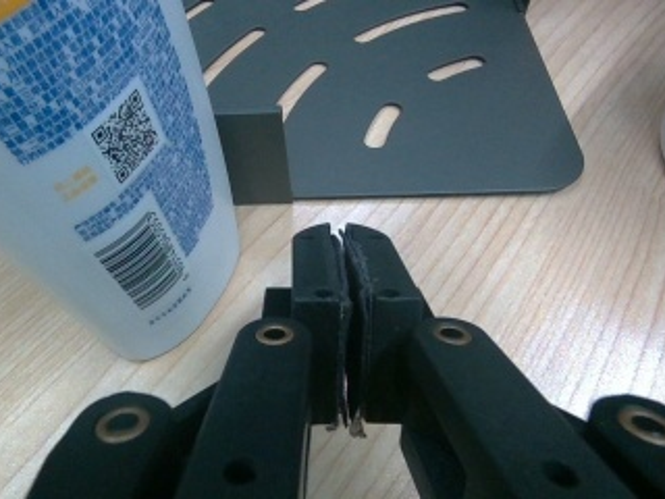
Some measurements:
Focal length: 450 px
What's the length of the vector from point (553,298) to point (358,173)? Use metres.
Best guess: 0.073 m.
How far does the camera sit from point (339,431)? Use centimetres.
About 11.5 cm.
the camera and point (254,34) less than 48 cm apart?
yes
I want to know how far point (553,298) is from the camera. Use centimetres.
13.6 cm or so.
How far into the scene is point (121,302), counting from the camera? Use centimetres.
Point (121,302) sits about 10.0 cm away.
